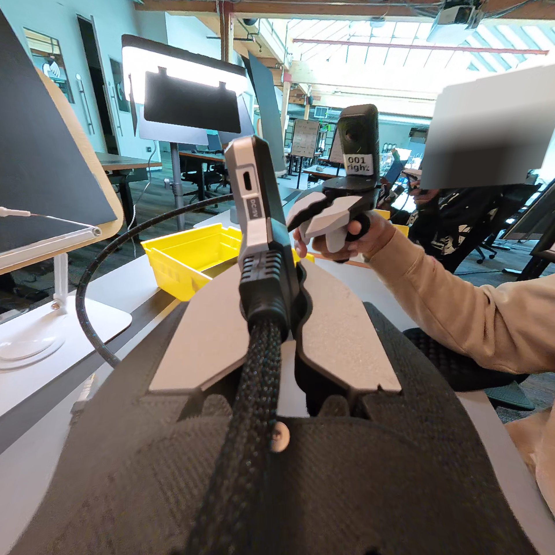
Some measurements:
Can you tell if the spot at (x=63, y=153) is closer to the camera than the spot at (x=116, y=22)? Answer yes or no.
Yes

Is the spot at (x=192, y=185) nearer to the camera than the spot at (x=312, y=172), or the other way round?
The closer one is the spot at (x=312, y=172).

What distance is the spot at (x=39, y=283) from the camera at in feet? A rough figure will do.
Looks like 5 feet.

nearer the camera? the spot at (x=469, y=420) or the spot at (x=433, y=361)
The spot at (x=469, y=420), it seems.

